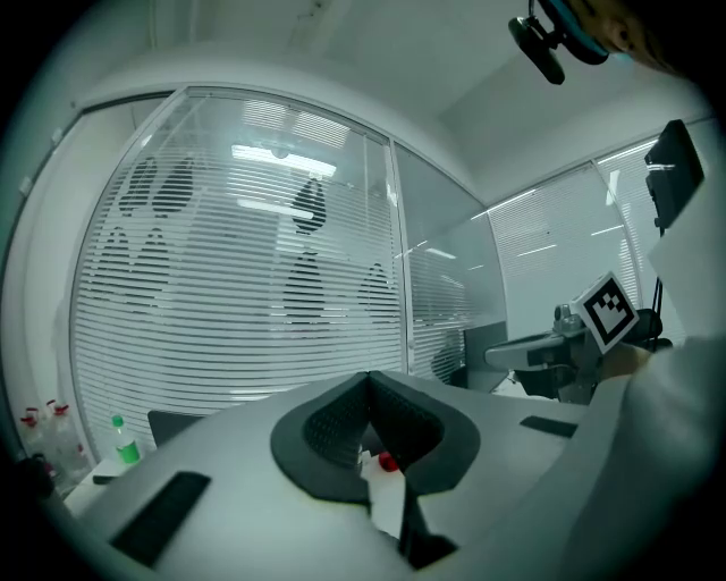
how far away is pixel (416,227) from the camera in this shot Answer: Relative to the camera, pixel (416,227) sits at a depth of 82.4cm.
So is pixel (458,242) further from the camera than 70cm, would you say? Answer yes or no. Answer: Yes.
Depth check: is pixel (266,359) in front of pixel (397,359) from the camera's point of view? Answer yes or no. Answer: Yes.
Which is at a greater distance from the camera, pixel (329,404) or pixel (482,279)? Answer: Looking at pixel (329,404) and pixel (482,279), the one further back is pixel (482,279).
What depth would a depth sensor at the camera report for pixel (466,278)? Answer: Pixel (466,278) appears at a camera distance of 99.4cm.
